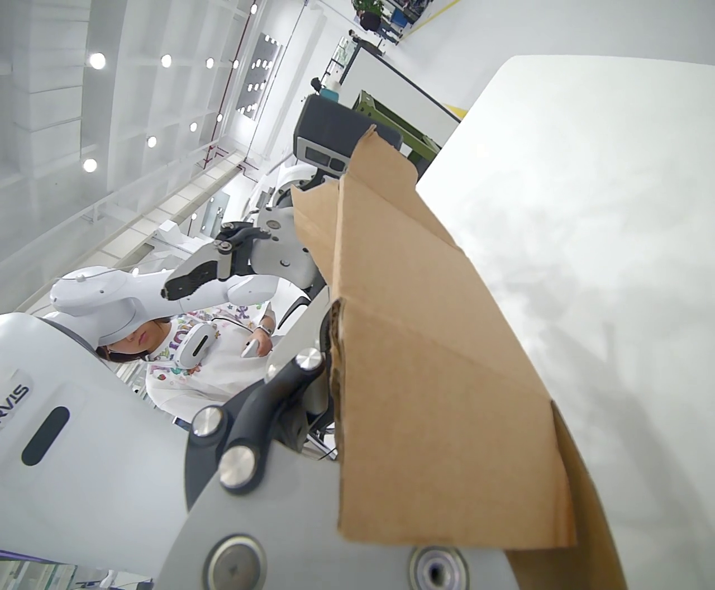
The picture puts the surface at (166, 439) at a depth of 39cm.
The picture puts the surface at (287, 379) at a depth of 7cm.
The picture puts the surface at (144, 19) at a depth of 340cm.
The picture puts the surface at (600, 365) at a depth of 18cm.
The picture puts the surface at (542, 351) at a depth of 22cm.
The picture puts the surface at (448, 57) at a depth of 236cm.
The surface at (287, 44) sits 502cm from the camera.
